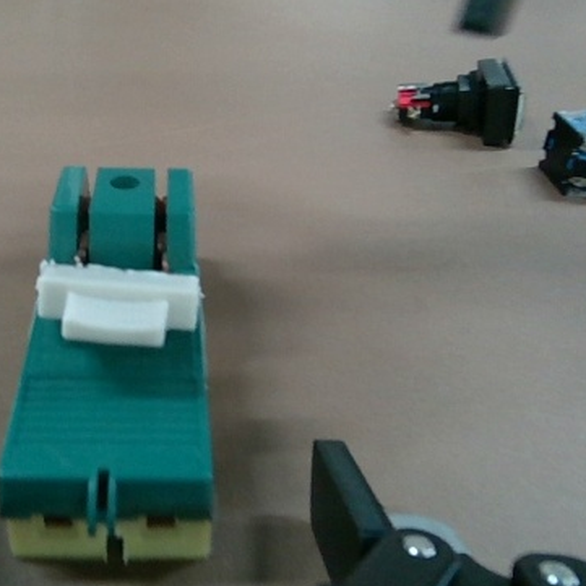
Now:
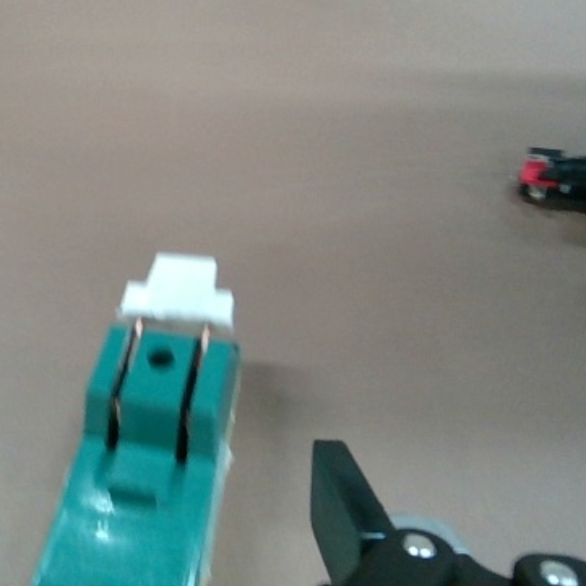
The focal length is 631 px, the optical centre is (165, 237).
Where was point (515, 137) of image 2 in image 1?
[382, 89]
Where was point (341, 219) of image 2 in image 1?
[251, 145]
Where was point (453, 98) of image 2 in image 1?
[323, 69]
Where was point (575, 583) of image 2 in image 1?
on the gripper
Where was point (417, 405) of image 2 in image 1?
[361, 258]
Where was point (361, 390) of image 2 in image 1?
[306, 253]
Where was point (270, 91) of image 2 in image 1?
[160, 69]
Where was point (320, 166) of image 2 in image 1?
[221, 113]
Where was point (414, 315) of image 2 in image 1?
[337, 201]
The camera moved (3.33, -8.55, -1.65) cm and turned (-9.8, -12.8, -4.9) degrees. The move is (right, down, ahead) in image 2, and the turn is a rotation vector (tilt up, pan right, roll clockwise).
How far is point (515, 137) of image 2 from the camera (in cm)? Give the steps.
Same point in image 1: (382, 89)
Lens distortion: small
With the camera's turn undone = (382, 89) rotated by (9.8, 12.8, 4.9) degrees = (595, -27)
Disparity in y = -27 - 137 = -164 px
Pixels from centre = -27 - 237 = -264 px
Depth = (focal length * move down - pixels from centre * move ahead) / disparity = (631 * (-8.55) - (-264) * (-1.65)) / (-164) = (-5395.05 - 435.6) / (-164) = -5830.65 / (-164) = 35.6 cm
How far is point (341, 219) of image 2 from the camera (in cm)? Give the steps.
Same point in image 1: (251, 145)
Lens distortion: small
With the camera's turn undone = (251, 145) rotated by (9.8, 12.8, 4.9) degrees = (422, 36)
Disparity in y = 36 - 219 = -183 px
Pixels from centre = 36 - 237 = -201 px
Depth = (focal length * move down - pixels from centre * move ahead) / disparity = (631 * (-8.55) - (-201) * (-1.65)) / (-183) = (-5395.05 - 331.65) / (-183) = -5726.7 / (-183) = 31.3 cm
